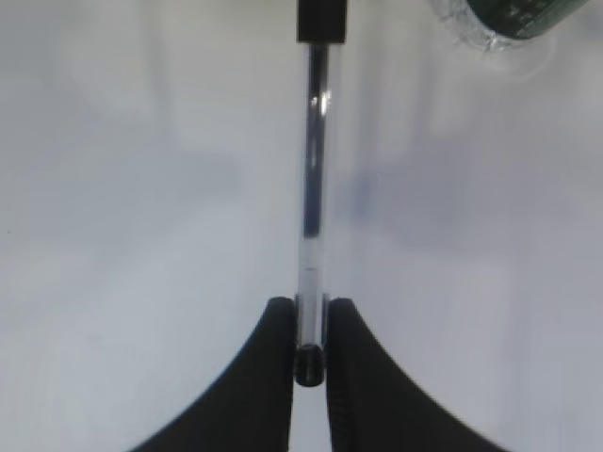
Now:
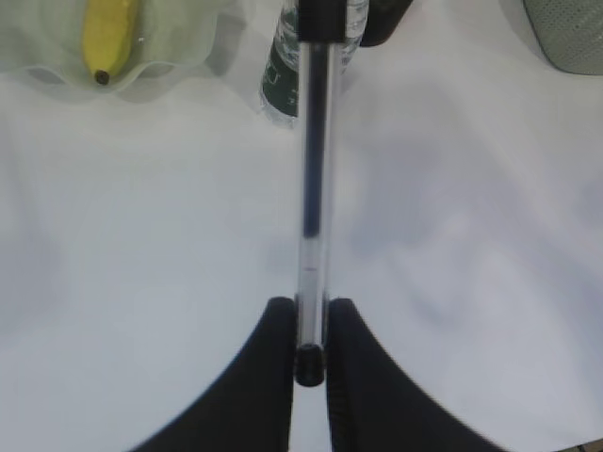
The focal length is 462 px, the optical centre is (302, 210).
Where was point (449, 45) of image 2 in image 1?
out of view
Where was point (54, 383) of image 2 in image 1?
[135, 363]
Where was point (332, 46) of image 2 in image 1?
moved
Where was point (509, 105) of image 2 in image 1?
out of view
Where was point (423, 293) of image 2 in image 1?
out of view
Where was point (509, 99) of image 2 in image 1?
out of view
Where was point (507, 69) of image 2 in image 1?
out of view
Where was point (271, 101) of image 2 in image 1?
[475, 9]
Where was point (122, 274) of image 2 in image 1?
[227, 240]
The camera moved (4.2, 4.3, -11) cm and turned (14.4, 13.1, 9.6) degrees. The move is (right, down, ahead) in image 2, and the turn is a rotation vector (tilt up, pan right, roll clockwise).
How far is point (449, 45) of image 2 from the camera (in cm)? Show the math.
In image 1: out of view, so can't triangulate
Estimated depth ≈ 49.5 cm
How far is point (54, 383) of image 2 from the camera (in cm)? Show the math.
In image 1: (135, 363)
Lens distortion: small
Corrected for the turn = (135, 363) rotated by (-14.4, -13.1, -9.6) degrees = (14, 583)
Parallax in y = 583 − 383 = 200 px
Pixels from centre = 583 − 210 = 373 px
Depth = (focal length × move down − pixels from centre × move ahead) / parallax = (462 × 4.3 − 373 × (-11)) / 200 = (1986.6 − (-4103)) / 200 = 6089.6 / 200 = 30.4 cm
